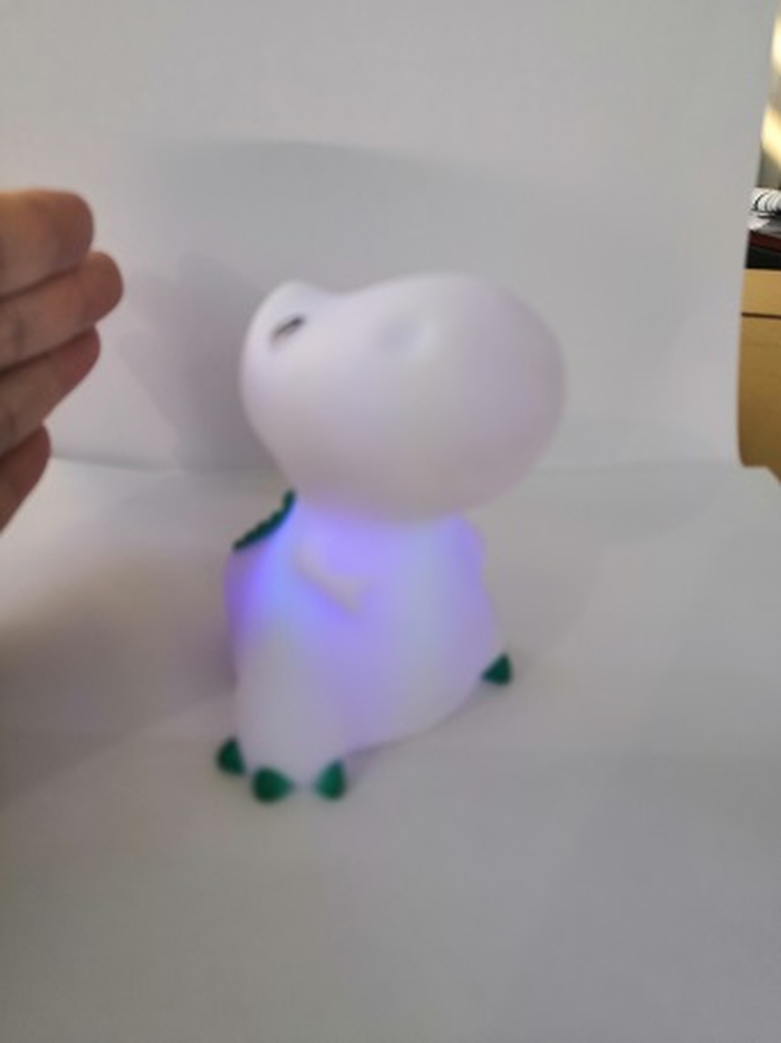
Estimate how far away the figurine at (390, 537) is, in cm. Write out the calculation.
Edges: (376, 283), (342, 794)
Physical size ≈ 15.1 cm
Size in the image = √((376 − 342)² + (794 − 283)²) = 512 px
Focal length ≈ 810 px
Depth = focal length × physical size / size in the image = 810 × 15.1 / 512 = 23.9 cm
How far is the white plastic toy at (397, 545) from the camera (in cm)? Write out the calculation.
Edges: (370, 286), (337, 798)
Physical size ≈ 15.1 cm
Size in the image = √((370 − 337)² + (798 − 286)²) = 513 px
Depth = focal length × physical size / size in the image = 810 × 15.1 / 513 = 23.8 cm
